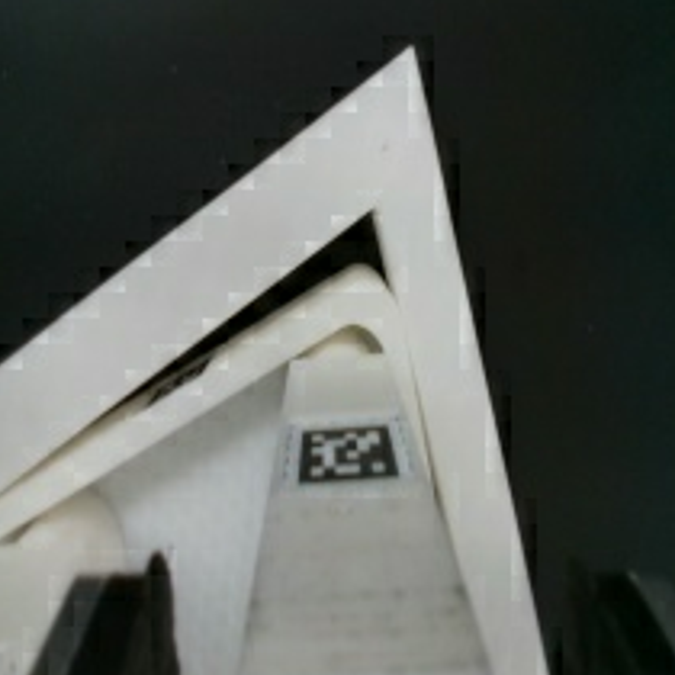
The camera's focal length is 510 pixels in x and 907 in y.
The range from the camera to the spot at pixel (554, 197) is 183 millimeters.
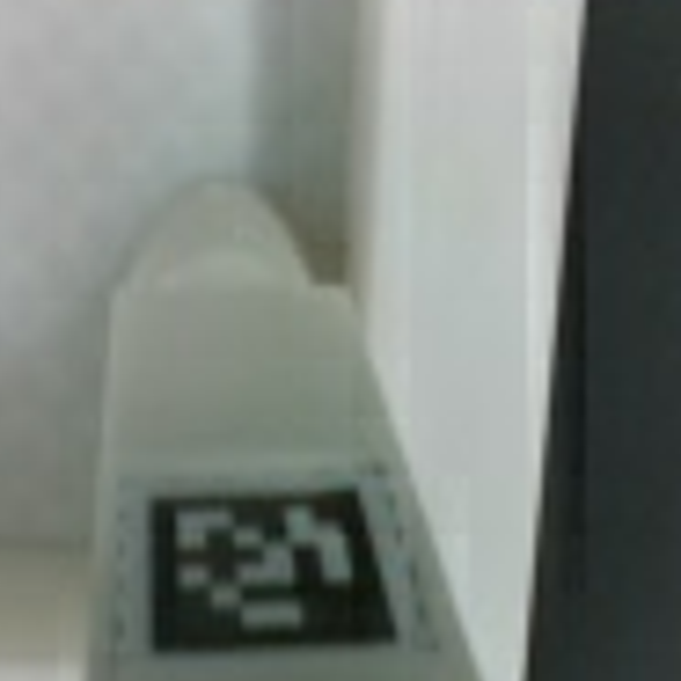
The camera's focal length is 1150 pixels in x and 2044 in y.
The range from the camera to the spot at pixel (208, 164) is 183 millimeters.
